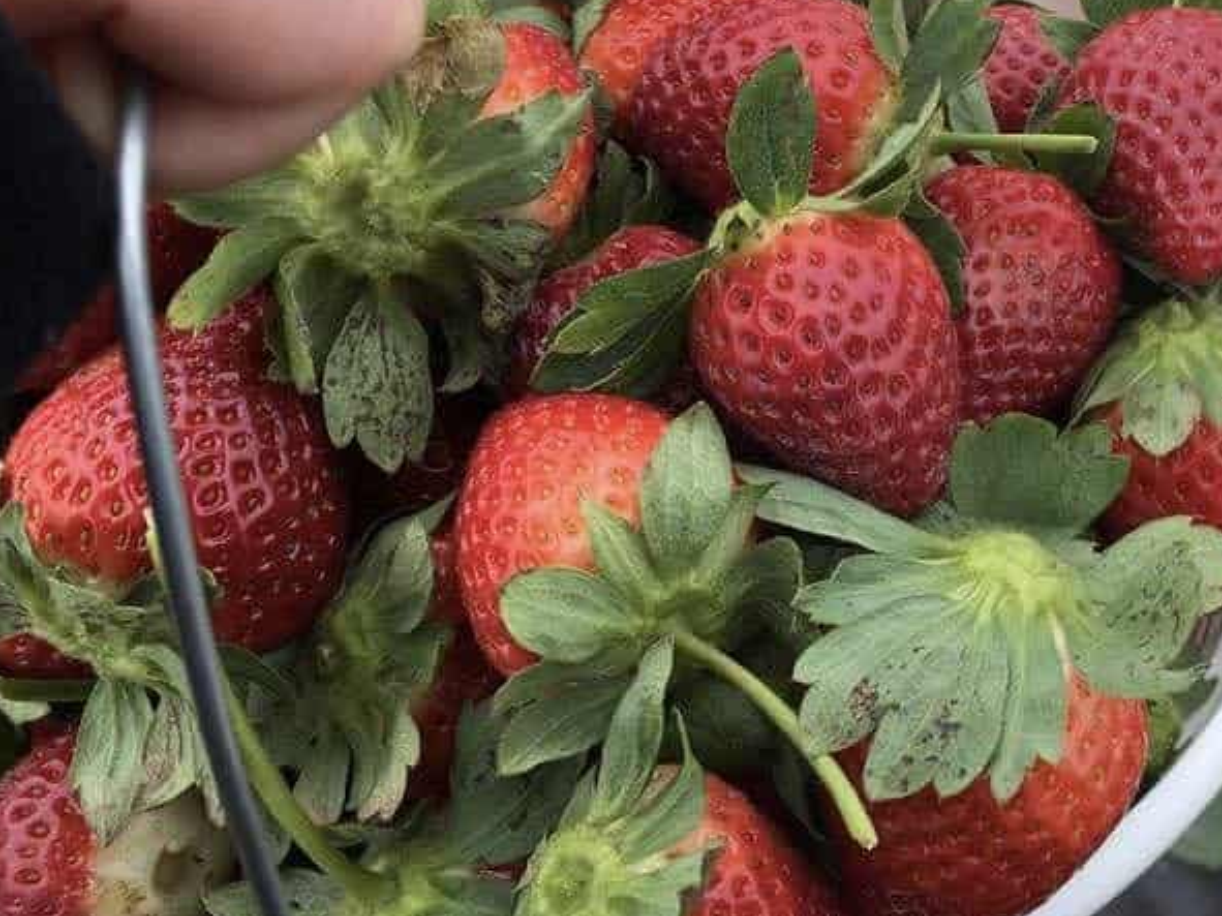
Give the 3D distance separating pixel (828, 629) and the strawberry calyx near (991, 611). Answer: about 16 mm
What's the depth to pixel (927, 908)? Answer: about 253 mm
Looking at this photo, what's the depth of the strawberry calyx near (991, 611)? Answer: about 242 mm
How far is the red strawberry near (224, 478) from me, looking through this camera? Answer: about 246 mm
Guess how far the green leaf near (379, 381) is from the lens. Answer: about 249 mm
the depth at pixel (579, 708)? Answer: about 240 mm
Depth to pixel (766, 280), please. Answer: about 244 mm
Can you tell how far pixel (828, 629) is from the camera? Answer: about 244 mm
